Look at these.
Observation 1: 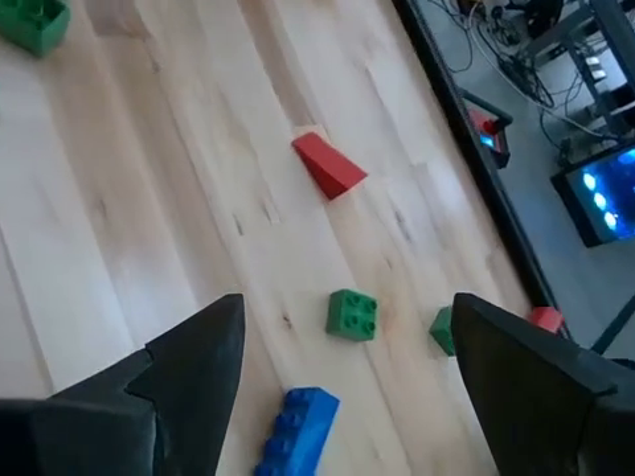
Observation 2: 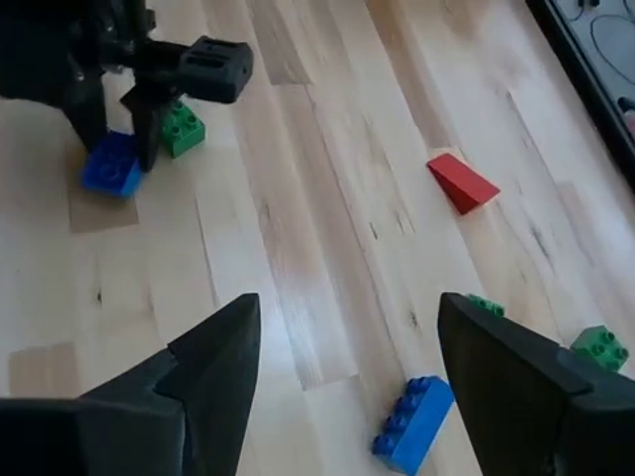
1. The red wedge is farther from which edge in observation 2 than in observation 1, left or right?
Left.
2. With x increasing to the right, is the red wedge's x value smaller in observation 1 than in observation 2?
Yes.
